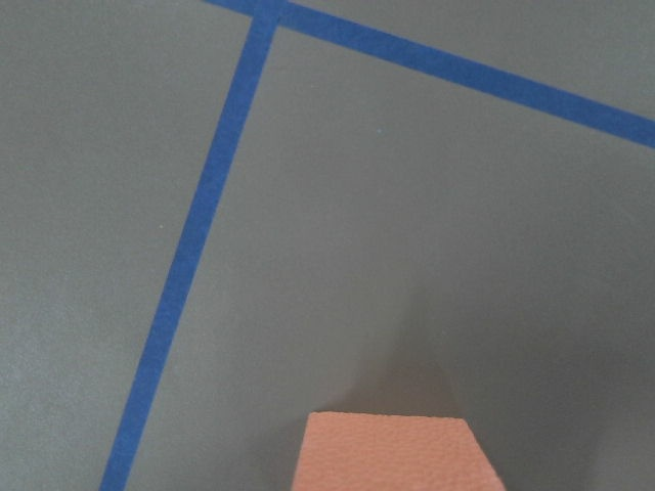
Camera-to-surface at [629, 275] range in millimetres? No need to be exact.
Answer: 181
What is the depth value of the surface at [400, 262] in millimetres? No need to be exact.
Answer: 185
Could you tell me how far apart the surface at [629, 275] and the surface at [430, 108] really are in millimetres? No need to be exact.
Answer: 100
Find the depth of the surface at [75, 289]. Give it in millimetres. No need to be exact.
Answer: 193
